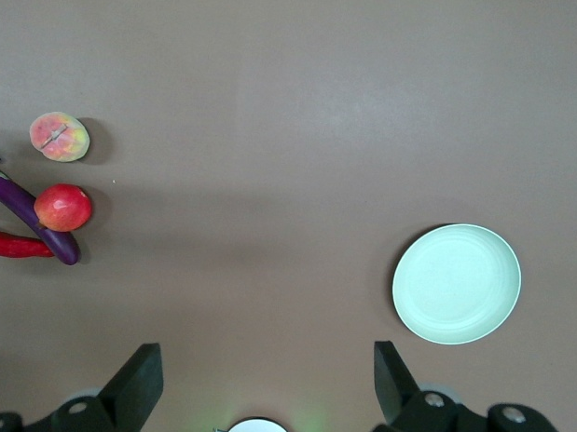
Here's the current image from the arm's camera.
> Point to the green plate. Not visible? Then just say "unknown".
(456, 283)
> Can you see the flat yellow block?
no
